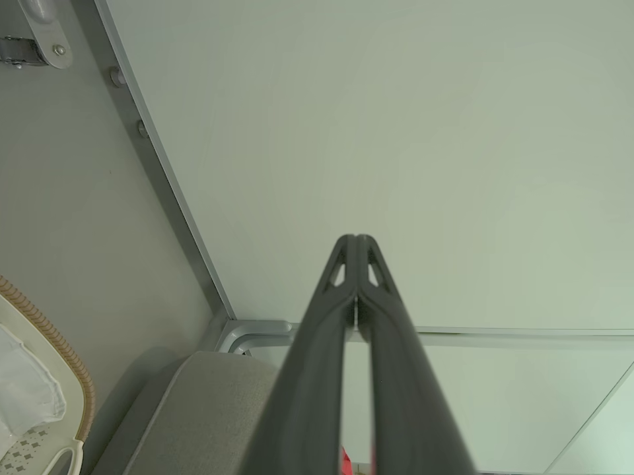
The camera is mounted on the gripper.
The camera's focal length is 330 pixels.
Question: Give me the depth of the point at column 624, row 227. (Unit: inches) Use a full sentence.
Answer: The depth of the point at column 624, row 227 is 21.8 inches.

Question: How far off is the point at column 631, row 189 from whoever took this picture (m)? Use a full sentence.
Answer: In camera coordinates, the point at column 631, row 189 has a depth of 0.507 metres.

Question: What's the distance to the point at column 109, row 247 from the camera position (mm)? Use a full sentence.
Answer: The point at column 109, row 247 sits 628 millimetres from the camera.

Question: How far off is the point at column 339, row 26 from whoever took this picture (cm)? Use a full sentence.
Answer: The depth of the point at column 339, row 26 is 46.1 centimetres.

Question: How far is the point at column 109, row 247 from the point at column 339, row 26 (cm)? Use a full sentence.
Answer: The real-world distance between the point at column 109, row 247 and the point at column 339, row 26 is approximately 56.1 centimetres.

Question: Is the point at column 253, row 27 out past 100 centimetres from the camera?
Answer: No.

